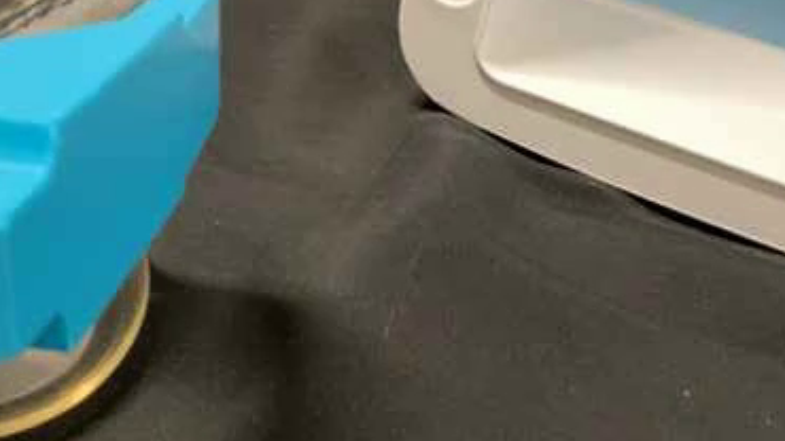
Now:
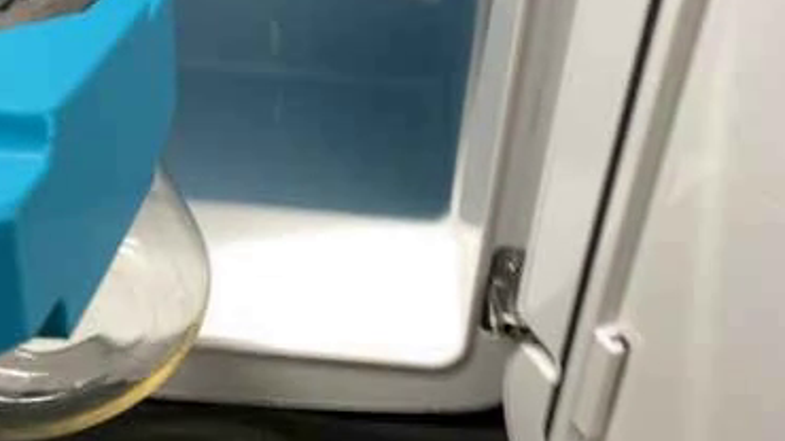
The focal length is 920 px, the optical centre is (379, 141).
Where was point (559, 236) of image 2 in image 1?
out of view
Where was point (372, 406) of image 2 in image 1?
out of view
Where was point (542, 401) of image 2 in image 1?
out of view
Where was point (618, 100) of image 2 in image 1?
out of view
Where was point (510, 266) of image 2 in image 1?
out of view
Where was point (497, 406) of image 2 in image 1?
out of view
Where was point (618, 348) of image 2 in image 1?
out of view
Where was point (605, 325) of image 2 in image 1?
out of view
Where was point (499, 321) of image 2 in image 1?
out of view
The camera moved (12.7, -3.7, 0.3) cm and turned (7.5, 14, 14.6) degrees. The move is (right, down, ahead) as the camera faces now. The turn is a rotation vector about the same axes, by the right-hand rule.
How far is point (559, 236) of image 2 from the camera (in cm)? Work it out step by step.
Same point in image 1: out of view, so can't triangulate
Estimated depth ≈ 25.9 cm
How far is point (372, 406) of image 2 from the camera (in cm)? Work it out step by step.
Same point in image 1: out of view, so can't triangulate
Estimated depth ≈ 31.7 cm
